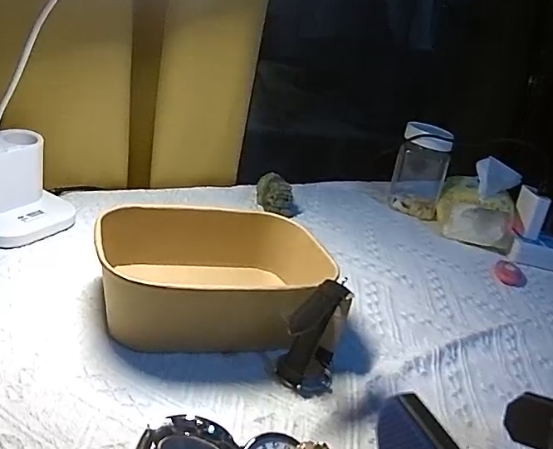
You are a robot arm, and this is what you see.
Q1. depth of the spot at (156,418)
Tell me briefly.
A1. 0.266 m.

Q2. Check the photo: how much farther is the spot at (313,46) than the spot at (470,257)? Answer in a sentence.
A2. That's about 0.370 m.

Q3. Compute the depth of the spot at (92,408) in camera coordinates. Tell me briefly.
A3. Roughly 0.259 m from the viewpoint.

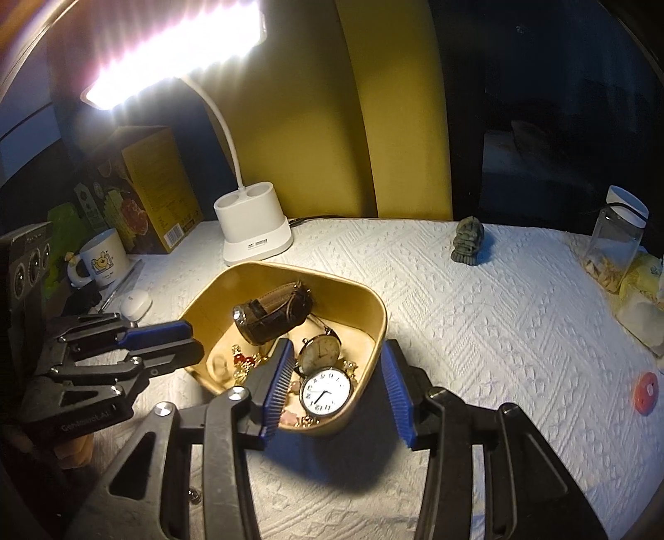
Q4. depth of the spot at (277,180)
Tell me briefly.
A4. 0.357 m.

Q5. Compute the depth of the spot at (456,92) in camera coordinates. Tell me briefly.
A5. Roughly 0.217 m from the viewpoint.

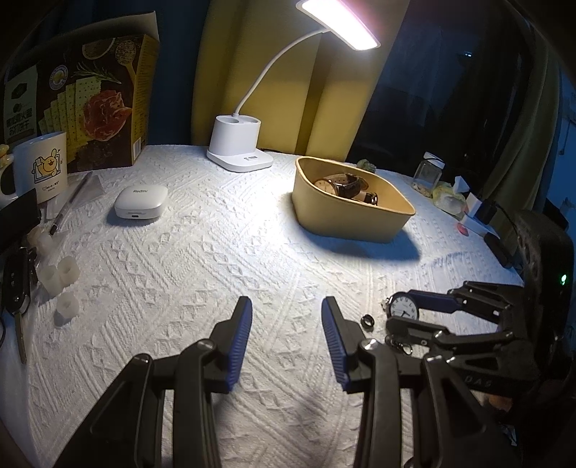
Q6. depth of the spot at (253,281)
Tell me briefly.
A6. 0.184 m.

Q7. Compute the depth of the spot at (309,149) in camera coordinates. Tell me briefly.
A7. Roughly 0.480 m from the viewpoint.

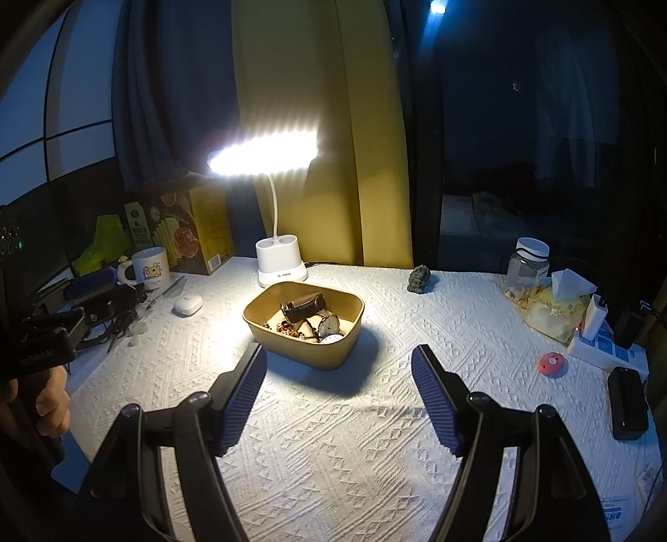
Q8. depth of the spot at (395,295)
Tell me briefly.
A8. 0.458 m.

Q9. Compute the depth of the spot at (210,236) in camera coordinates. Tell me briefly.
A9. Roughly 0.555 m from the viewpoint.

